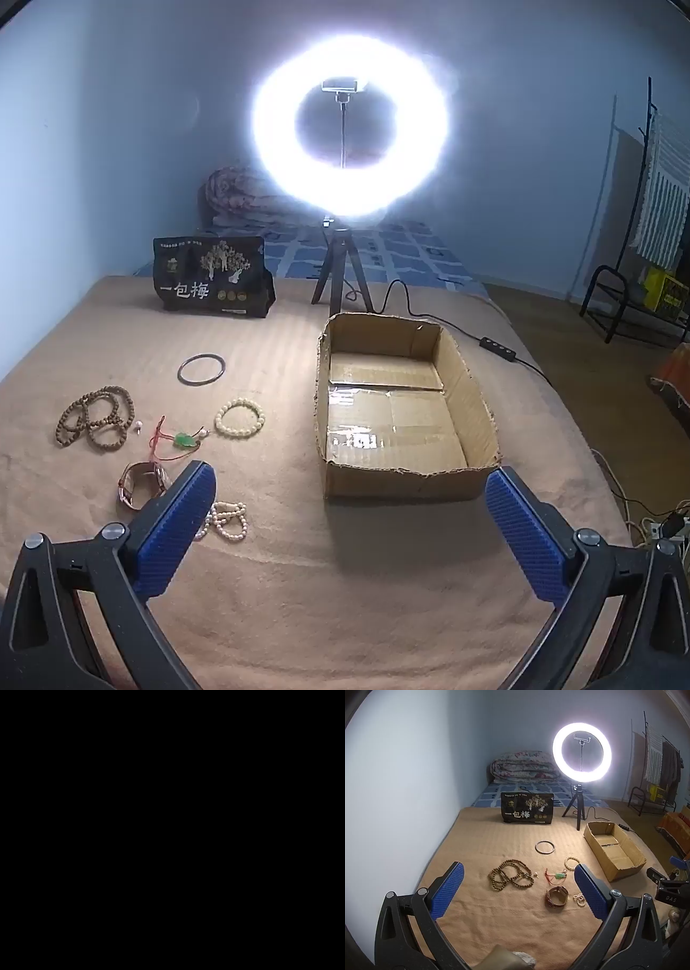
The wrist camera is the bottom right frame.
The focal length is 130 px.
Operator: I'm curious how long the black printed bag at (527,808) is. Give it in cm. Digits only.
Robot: 23.7
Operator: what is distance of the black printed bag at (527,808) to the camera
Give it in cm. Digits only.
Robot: 59.2
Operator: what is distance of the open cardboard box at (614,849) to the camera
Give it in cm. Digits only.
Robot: 43.0
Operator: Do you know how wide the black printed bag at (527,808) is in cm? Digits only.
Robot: 13.5
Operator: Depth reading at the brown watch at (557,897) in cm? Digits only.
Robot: 30.7
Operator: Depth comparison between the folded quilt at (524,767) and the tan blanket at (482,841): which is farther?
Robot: folded quilt
